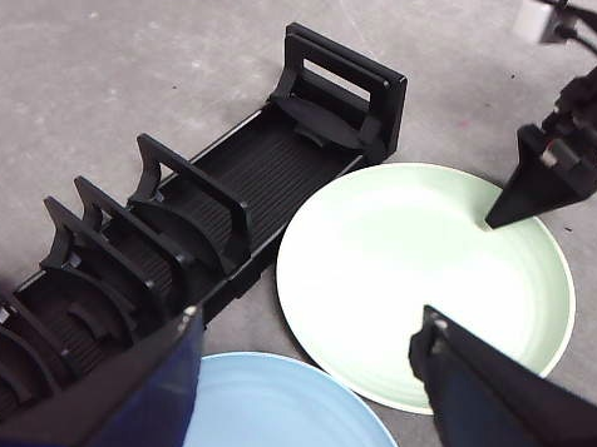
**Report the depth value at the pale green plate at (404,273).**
418 millimeters

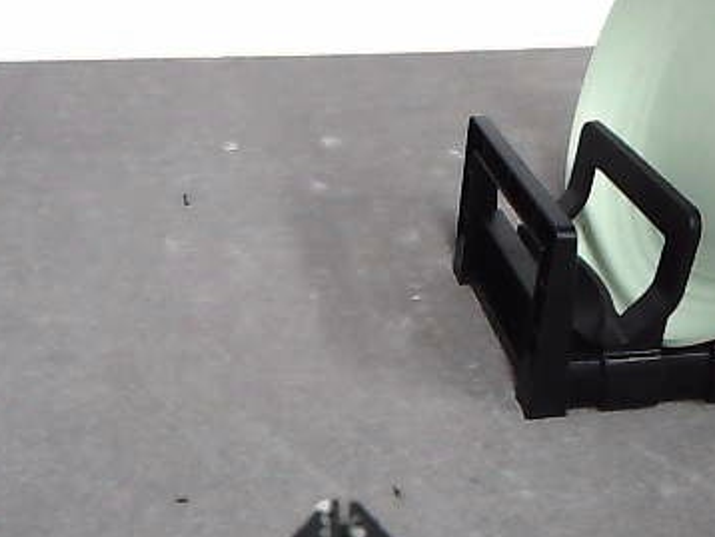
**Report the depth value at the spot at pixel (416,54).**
780 millimeters

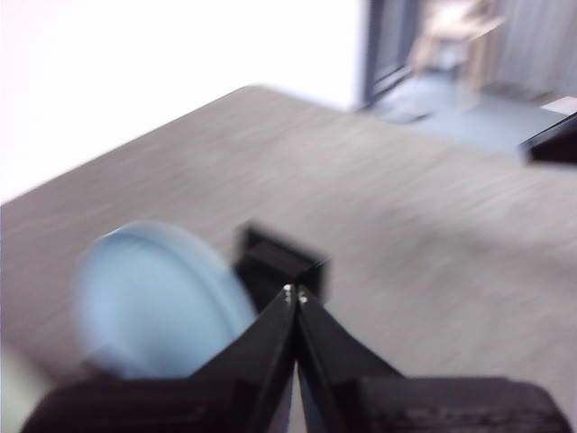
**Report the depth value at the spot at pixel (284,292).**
125 millimeters

